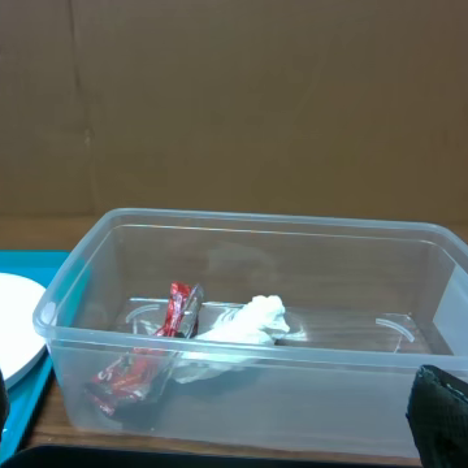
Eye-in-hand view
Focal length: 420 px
- What's the fingertip-to-target distance if the target is the red printed snack wrapper?
- 192 mm
